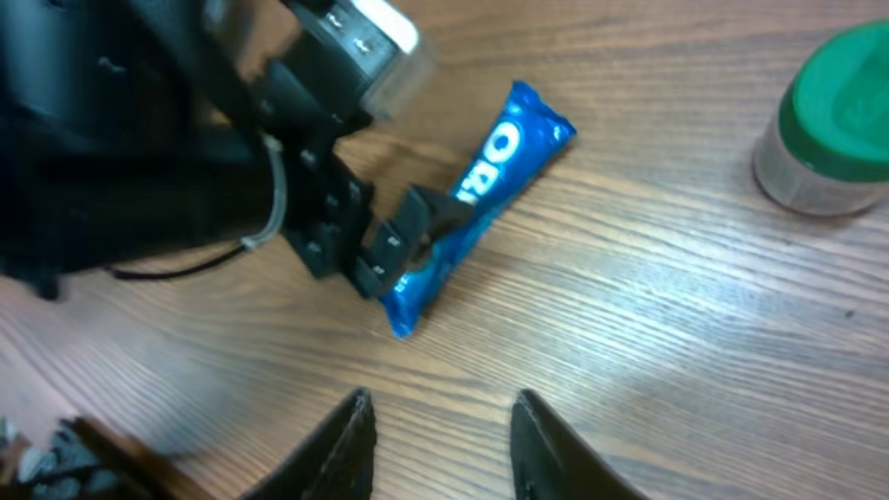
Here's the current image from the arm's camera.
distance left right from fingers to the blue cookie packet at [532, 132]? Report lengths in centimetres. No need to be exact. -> Probably 6 cm right.
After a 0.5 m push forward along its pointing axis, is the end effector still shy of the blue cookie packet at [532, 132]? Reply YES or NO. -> NO
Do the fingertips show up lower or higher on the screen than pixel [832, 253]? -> In the picture, the fingertips appear lower than pixel [832, 253].
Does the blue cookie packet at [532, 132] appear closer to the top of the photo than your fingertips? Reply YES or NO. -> YES.
